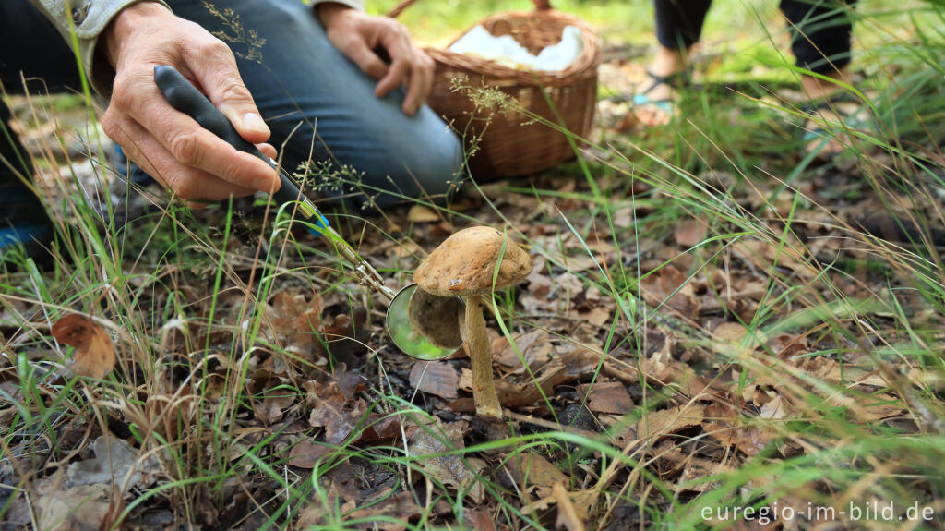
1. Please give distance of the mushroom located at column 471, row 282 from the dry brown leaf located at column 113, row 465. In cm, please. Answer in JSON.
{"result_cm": 26.8}
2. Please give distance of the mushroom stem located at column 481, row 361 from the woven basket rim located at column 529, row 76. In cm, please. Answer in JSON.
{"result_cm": 46.2}
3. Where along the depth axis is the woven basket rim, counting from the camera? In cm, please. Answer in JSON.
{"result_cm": 84.0}
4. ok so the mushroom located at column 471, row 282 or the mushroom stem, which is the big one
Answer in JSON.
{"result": "mushroom"}
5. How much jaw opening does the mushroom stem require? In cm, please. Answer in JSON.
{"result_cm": 1.5}
